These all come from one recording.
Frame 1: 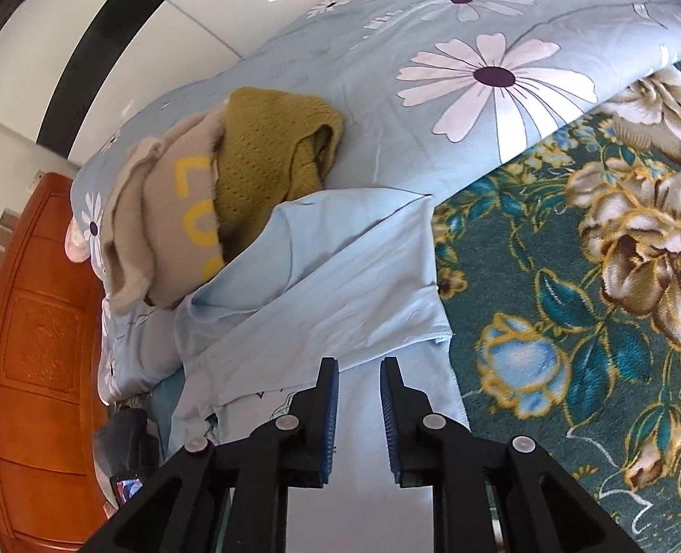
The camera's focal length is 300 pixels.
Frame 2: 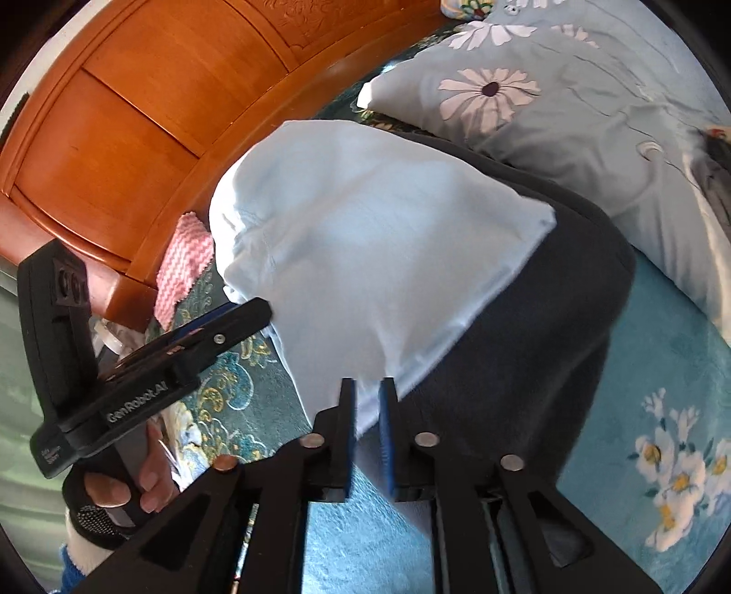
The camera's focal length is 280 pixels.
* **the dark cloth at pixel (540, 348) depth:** 123 mm
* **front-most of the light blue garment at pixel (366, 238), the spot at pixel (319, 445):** The spot at pixel (319, 445)
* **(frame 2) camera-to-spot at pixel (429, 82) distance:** 265 mm
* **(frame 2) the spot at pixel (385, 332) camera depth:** 134 mm
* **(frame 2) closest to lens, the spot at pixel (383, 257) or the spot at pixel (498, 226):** The spot at pixel (498, 226)
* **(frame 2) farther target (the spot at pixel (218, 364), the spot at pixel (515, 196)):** The spot at pixel (218, 364)
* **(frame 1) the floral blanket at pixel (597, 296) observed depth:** 162 mm
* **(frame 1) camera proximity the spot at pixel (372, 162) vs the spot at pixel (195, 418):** The spot at pixel (372, 162)
